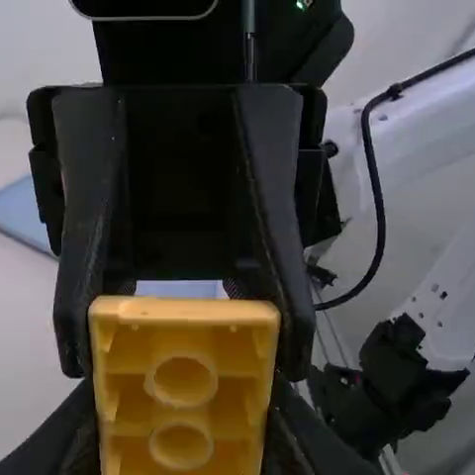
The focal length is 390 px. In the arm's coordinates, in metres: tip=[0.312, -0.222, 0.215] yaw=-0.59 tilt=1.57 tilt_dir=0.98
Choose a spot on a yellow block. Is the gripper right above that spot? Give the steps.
Yellow block: at (184, 347)
Spot straight below the gripper: (182, 381)
Gap right in the image ≈ -0.012 m
Gap up in the image ≈ -0.019 m (measured in the arm's xy plane; from this camera angle, the point appears above the landing spot)
Image right, in the arm's axes = (cos(yaw), sin(yaw)) = (cos(-0.59), sin(-0.59)) = (0.831, -0.556)
Image up, in the arm's axes = (-sin(yaw), cos(yaw)) = (0.556, 0.831)
Move = gap right × image right + gap up × image up = -0.012 × (0.831, -0.556) + (-0.019) × (0.556, 0.831) = (-0.021, -0.009) m
New position = tip + move = (0.312, -0.222) + (-0.021, -0.009) = (0.291, -0.231) m
Distance to move = √((-0.021)² + (-0.009)²) = 0.023 m
Lined up (within 0.02 m)? 0.023 ≥ 0.02, so no
